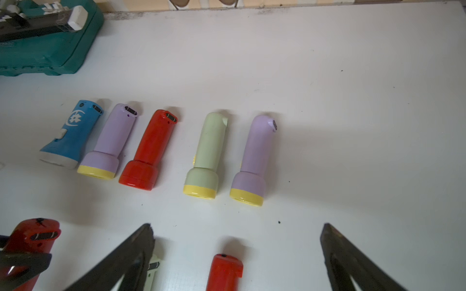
The fingertips would draw even with the green flashlight seen at (x=201, y=183) after a forward move of 11.2 centimeters.
The gap between the jaw tips and the purple flashlight seen at (x=248, y=187) is about 11.5 centimeters.
Along the tool axis, the blue flashlight seen at (x=60, y=153) sits beyond the tool tip by 16.9 centimeters.
The axial distance from the jaws to the red flashlight seen at (x=139, y=174) is 13.2 centimeters.
